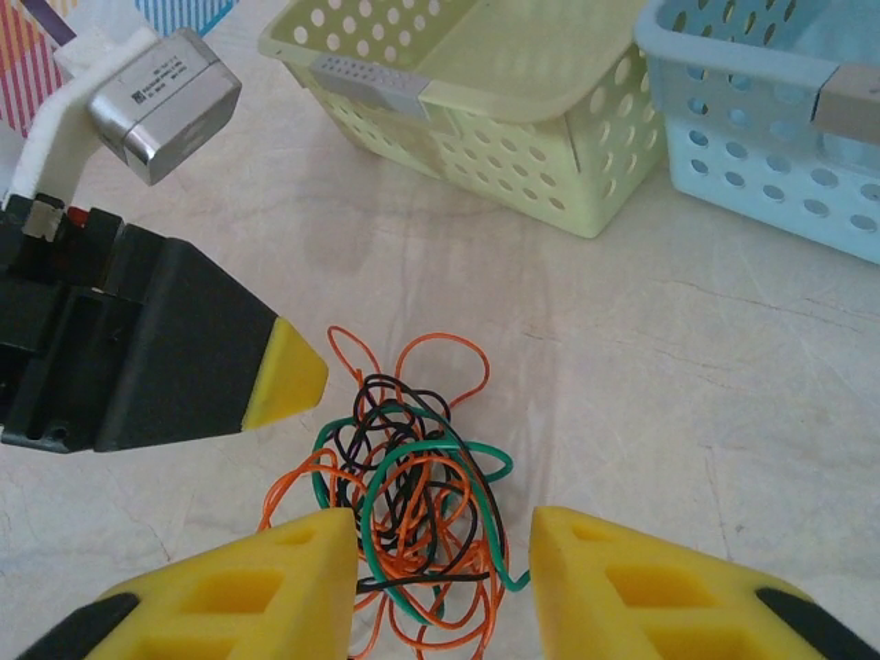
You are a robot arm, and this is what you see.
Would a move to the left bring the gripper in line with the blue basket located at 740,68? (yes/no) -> No.
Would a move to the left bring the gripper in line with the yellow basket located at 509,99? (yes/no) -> No.
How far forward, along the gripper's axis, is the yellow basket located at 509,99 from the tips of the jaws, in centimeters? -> 13.3 cm.
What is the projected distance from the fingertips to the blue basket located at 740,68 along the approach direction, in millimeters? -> 101 mm.
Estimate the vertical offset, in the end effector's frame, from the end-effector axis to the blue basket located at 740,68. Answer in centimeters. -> Up 7.3 cm.
